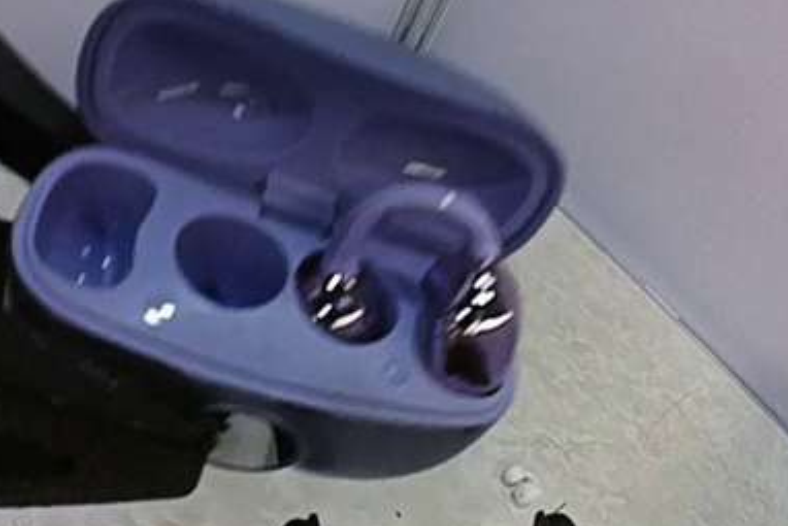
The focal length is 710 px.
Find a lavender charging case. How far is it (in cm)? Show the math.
Location: (246, 116)
Edge pixels: (223, 413), (371, 33)
Apparent size = sqrt((371 - 223)^2 + (413 - 33)^2) = 408 px
Real size ≈ 4.5 cm
Distance from the camera = focal length * real size / apparent size = 710 * 4.5 / 408 = 7.8 cm
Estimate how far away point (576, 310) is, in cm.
56.1
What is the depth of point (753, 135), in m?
0.542
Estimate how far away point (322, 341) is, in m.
0.072
